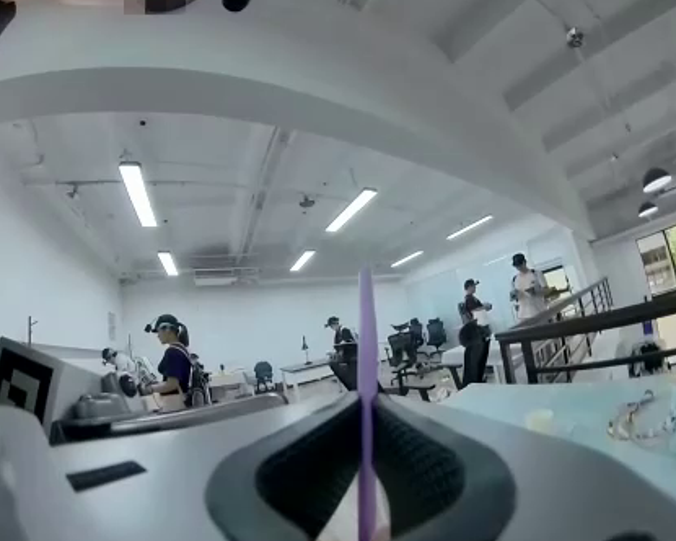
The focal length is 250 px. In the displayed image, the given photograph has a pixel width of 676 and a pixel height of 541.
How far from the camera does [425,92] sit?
1467 mm

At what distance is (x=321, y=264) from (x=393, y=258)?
213.9 centimetres

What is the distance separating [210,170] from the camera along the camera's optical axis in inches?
120.99

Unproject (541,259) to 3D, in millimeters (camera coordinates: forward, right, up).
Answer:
(4535, 4702, 277)

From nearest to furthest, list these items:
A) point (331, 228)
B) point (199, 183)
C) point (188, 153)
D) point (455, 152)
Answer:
1. point (455, 152)
2. point (188, 153)
3. point (199, 183)
4. point (331, 228)

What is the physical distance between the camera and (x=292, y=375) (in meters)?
4.136

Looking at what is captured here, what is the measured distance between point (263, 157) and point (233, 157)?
37.4cm

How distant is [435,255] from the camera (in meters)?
6.404

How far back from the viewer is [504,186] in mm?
1867

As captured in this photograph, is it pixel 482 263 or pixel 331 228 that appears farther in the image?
pixel 482 263

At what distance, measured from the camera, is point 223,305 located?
596.7 centimetres

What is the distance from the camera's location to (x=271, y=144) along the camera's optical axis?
8.997 ft

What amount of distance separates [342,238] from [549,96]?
542.9 cm

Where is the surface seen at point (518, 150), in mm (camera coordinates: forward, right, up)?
(2273, 2097, 1466)

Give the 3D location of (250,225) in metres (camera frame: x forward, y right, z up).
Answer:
(4.611, -1.677, 0.845)

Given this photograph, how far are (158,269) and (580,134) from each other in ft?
29.558

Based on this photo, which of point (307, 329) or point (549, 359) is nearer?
point (549, 359)

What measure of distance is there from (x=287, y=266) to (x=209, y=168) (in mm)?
3707

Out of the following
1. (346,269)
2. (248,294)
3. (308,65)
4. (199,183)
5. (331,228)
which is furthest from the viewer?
(346,269)

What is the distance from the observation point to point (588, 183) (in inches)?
155.39

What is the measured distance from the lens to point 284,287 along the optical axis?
655.9cm

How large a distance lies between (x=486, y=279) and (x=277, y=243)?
5303 mm
